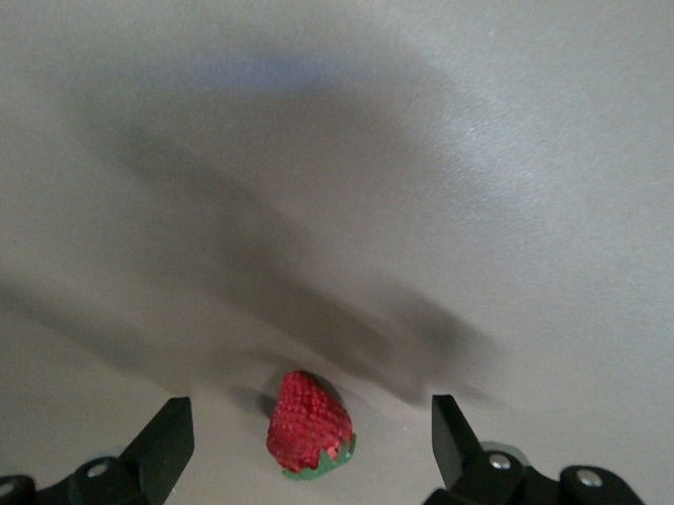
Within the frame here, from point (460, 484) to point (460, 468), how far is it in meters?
0.022

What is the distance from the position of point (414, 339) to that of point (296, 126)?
0.283 ft

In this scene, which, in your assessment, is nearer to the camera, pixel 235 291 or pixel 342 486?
pixel 235 291

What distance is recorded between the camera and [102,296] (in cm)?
15.2

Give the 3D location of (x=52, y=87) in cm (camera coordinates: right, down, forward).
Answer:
(-9.1, -5.3, 12.8)

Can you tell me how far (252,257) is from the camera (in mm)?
144

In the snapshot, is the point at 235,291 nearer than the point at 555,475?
Yes

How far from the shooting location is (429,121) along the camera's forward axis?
0.414ft

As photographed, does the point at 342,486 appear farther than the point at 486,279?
Yes

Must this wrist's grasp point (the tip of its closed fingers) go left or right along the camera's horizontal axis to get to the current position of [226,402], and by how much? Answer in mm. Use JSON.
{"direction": "left", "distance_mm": 35}

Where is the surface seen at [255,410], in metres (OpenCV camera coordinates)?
(-0.034, 0.064, 0.165)

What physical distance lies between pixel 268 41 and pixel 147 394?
14.1cm

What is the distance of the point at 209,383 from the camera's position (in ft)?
0.532

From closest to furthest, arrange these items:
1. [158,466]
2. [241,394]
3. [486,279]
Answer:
1. [158,466]
2. [486,279]
3. [241,394]

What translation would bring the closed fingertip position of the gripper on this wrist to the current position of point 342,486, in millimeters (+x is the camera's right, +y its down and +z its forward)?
(12, 42, 13)

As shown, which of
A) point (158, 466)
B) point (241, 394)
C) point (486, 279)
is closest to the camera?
point (158, 466)

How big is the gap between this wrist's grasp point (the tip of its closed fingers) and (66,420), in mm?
107

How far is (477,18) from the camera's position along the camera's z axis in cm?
11.6

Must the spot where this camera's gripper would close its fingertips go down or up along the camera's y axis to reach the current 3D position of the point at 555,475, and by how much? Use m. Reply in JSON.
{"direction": "down", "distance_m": 0.033}

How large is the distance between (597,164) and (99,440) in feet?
0.724

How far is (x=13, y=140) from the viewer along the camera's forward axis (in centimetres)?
13.4

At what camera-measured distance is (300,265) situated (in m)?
0.144

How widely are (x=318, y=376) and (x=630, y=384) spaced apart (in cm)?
11.8

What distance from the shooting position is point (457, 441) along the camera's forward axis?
116 mm

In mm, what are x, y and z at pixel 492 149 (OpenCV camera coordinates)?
(48, -33, 128)

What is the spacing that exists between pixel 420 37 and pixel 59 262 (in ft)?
0.479

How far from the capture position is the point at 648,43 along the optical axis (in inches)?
4.57
